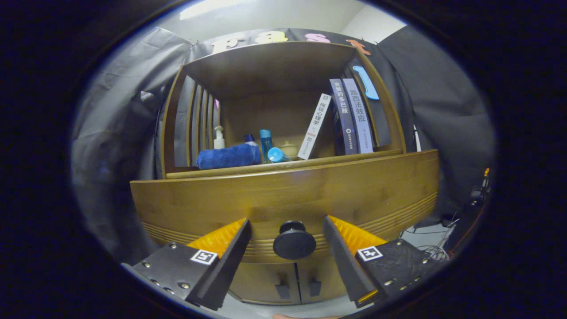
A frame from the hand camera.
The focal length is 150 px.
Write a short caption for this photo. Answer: Robot gripper facing a wooden drawer
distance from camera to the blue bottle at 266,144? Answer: approx. 20.6 inches
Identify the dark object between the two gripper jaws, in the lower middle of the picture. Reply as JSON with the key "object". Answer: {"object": "round knob"}
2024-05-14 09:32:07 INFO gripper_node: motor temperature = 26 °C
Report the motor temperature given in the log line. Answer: 26 °C
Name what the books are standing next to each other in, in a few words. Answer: A wooden cabinet
